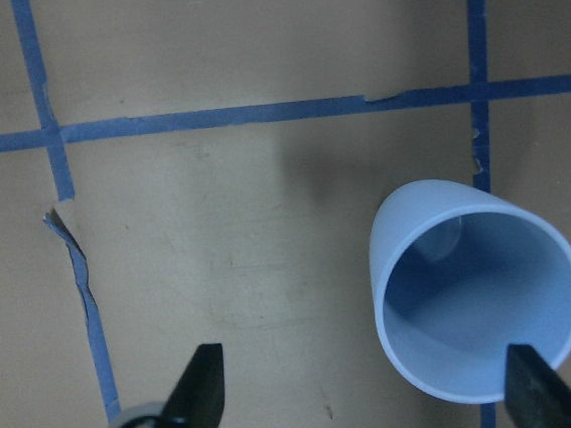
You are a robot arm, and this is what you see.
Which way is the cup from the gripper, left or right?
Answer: right
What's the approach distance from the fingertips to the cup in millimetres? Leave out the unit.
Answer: 92
